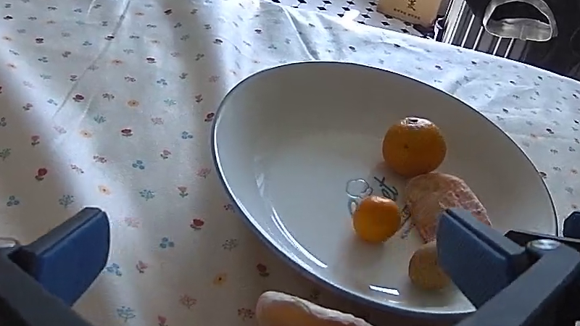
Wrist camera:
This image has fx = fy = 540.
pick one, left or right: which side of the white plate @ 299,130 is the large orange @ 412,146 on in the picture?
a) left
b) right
b)
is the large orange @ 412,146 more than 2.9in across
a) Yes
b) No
b)
